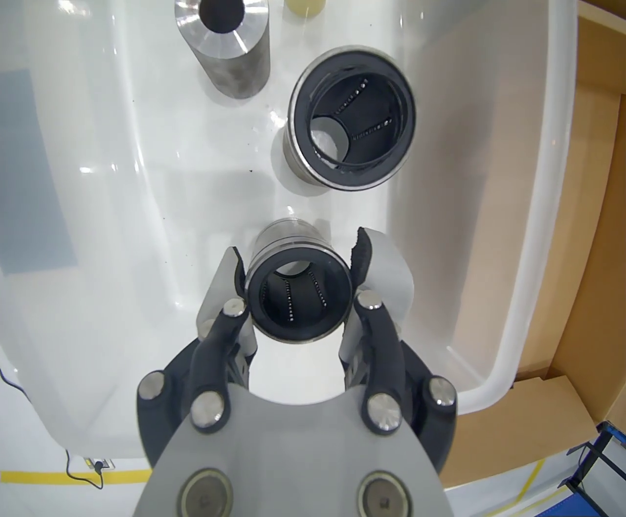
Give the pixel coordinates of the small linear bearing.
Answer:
(300, 296)

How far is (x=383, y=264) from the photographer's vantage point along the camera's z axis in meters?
0.10

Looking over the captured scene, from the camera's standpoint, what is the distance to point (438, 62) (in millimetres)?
112

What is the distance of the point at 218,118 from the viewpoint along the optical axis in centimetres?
14.4

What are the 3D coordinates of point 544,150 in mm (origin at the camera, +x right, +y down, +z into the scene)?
(79, -33, 72)

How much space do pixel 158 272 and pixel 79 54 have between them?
137 mm

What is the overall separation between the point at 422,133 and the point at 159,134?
161 mm

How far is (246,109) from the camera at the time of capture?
144 millimetres

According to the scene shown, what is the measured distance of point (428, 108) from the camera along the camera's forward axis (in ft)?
0.41

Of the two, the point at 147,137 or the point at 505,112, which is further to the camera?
the point at 147,137

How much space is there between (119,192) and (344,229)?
151 millimetres

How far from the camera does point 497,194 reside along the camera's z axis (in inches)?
3.61

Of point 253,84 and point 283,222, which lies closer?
point 253,84

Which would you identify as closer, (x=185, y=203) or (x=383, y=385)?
(x=383, y=385)

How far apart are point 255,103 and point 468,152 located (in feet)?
0.40

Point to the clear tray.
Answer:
[530,274]

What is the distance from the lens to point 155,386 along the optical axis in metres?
0.07

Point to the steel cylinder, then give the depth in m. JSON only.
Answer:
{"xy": [227, 44], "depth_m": 0.090}

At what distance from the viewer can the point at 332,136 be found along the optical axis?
0.15 m

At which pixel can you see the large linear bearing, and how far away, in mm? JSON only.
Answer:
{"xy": [349, 130], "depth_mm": 142}

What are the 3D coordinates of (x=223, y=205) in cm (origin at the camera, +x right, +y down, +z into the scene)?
(-5.8, -2.9, 15.9)
